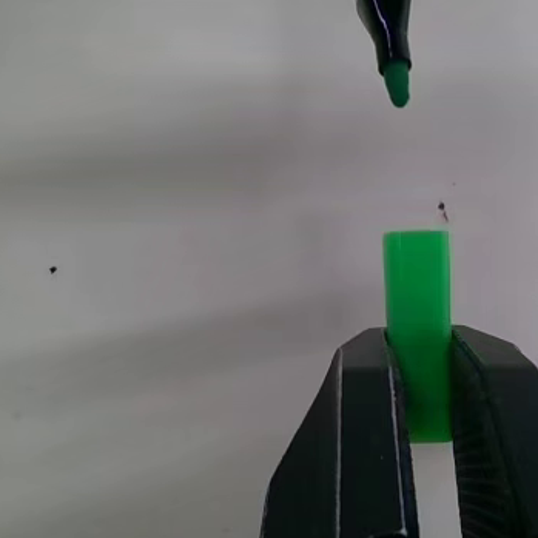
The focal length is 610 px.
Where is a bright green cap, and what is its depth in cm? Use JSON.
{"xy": [415, 255], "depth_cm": 9.3}
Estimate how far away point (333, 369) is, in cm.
8.0
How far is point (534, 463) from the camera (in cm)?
6.4
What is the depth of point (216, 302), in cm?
15.4
